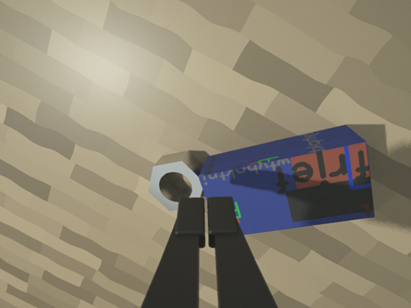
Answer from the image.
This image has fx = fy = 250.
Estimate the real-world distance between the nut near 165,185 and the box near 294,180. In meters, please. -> Approximately 0.081 meters.
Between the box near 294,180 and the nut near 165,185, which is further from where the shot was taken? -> The nut.
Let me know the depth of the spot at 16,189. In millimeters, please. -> Approximately 200 millimeters.
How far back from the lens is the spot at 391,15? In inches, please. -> Approximately 4.6 inches.
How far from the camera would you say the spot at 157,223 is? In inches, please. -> Approximately 7.4 inches.
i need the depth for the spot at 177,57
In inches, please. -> Approximately 5.6 inches.
